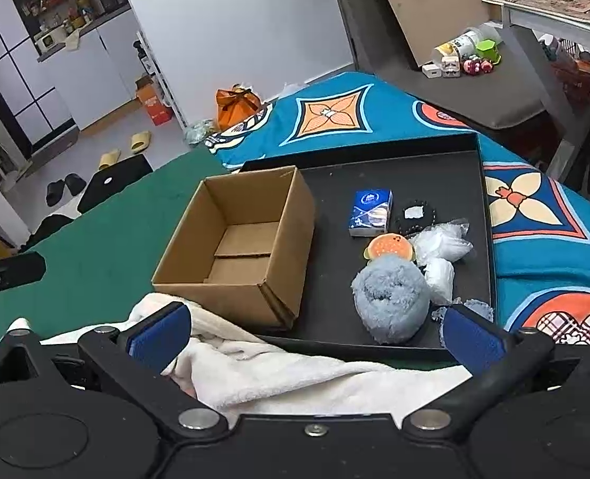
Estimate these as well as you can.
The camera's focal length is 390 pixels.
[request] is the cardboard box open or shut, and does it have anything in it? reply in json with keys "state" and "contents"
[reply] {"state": "open", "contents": "empty"}
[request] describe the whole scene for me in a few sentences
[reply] a black gripper with blue pads is facing a black tray that holds a cardboard box and a handful of small items. the tray rests on green and patterned blue fabric, with a cream blanket bunched up in front. behind it there's a lived-in room with slippers on the floor, an orange bag and some cabinets.
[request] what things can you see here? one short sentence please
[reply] a cardboard box, a black tray, a fluffy blue-grey ball, a small blue and white pack, some clear plastic wrapping, a white blanket, green and patterned blue cloths, and some slippers on the floor.
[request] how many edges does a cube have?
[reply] 12 edges
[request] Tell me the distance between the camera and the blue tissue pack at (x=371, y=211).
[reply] 50.5 centimeters.
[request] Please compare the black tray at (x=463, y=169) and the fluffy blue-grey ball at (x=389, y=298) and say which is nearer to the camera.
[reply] The fluffy blue-grey ball.
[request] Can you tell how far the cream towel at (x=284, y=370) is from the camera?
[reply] 36.7 centimeters.
